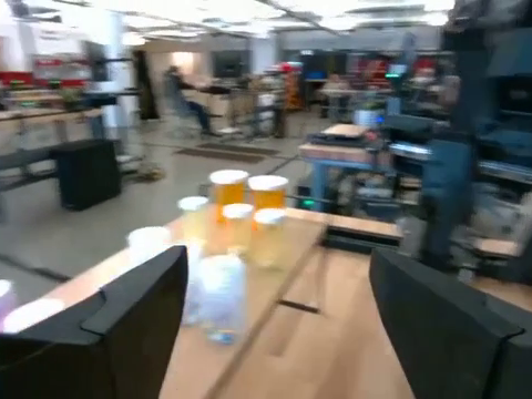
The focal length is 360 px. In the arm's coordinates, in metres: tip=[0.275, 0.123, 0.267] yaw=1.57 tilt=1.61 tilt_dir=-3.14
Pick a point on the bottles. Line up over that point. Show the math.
Bottles: at (228, 211)
Spot straight below the gripper: below the picture
Gap right in the picture ≈ -0.037 m
Gap up in the picture ≈ 0.259 m
Picture right, in the arm's axes = (cos(yaw), sin(yaw)) = (cos(1.57), sin(1.57)) = (0.001, 1.000)
Picture up, in the arm's axes = (-sin(yaw), cos(yaw)) = (-1.000, 0.001)
Move = gap right × picture right + gap up × picture up = -0.037 × (0.001, 1.000) + 0.259 × (-1.000, 0.001) = (-0.259, -0.037) m
Goal = tip + move = (0.275, 0.123) + (-0.259, -0.037) = (0.016, 0.086) m
Length of the move = √((-0.259)² + (-0.037)²) = 0.262 m
Lined up to begin with (within 0.02 m)? 0.262 ≥ 0.02, so no
